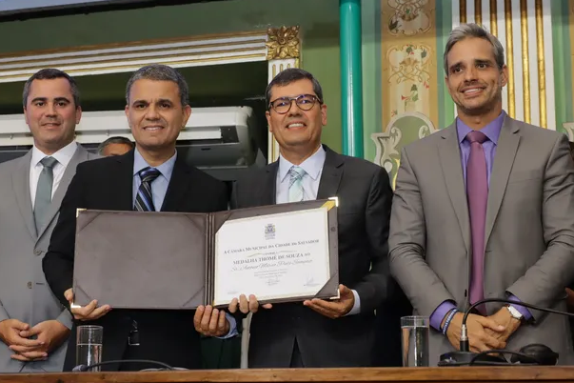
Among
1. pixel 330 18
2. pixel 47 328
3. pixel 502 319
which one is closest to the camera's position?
pixel 502 319

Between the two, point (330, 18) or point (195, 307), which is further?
point (330, 18)

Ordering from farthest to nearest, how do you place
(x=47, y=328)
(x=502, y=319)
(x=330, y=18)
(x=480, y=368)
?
1. (x=330, y=18)
2. (x=47, y=328)
3. (x=502, y=319)
4. (x=480, y=368)

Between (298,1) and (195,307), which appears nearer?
(195,307)

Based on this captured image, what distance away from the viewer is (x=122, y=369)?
2306 mm

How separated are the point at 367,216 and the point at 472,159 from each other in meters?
0.31

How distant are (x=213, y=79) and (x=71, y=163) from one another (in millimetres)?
1474

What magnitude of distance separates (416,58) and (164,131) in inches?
63.2

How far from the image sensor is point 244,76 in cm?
412

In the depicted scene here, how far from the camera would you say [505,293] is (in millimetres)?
2196

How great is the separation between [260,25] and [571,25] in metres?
1.31

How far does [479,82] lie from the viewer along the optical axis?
241cm

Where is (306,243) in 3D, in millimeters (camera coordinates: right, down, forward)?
(46, 119, 2107)

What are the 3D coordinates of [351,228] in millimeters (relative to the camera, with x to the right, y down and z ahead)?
(168, 95, 2389)

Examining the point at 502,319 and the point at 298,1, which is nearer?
the point at 502,319

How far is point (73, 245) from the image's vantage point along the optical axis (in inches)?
96.4

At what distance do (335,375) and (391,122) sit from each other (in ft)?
8.11

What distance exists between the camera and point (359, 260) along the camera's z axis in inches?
93.9

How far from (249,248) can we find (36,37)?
254 centimetres

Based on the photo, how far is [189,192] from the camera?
2.50 metres

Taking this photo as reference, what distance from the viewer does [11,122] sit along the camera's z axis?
4433 mm

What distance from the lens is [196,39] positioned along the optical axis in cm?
410

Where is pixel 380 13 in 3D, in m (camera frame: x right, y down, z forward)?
(0.39, -0.75, 3.89)
